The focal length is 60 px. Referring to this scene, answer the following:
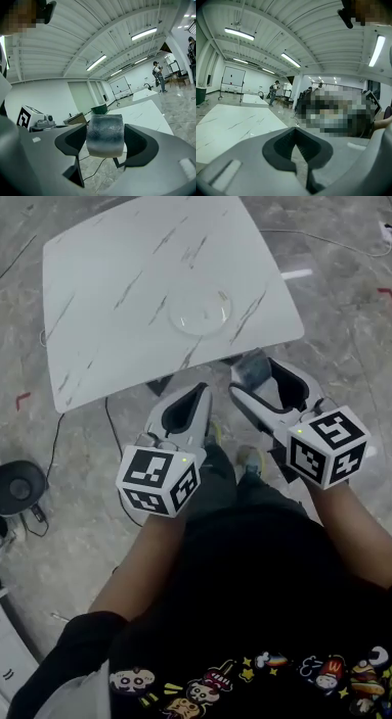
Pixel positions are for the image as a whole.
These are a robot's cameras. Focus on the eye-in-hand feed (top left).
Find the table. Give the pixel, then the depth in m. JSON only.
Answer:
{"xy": [145, 113], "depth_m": 0.431}

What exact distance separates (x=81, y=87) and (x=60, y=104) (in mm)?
1845

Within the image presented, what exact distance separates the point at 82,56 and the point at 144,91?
119.27 inches

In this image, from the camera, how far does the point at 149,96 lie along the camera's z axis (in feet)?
4.012

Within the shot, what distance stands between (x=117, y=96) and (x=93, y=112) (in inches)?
96.07

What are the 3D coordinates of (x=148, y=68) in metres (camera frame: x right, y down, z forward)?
(4.216, -2.539, 3.425)

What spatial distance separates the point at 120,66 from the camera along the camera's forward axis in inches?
162.68

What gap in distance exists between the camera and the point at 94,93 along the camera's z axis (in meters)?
4.611

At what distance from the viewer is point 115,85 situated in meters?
3.868

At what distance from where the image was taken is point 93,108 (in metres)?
3.531

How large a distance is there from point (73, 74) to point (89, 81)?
156.3 cm

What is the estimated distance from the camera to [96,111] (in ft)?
11.687

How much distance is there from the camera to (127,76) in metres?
4.615

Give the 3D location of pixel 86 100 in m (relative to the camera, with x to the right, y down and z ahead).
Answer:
(-0.785, 0.193, 3.893)

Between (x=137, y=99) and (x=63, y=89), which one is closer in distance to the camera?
(x=137, y=99)

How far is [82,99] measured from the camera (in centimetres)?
371.1

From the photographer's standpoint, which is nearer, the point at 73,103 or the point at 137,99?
the point at 137,99

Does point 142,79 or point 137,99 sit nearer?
point 137,99
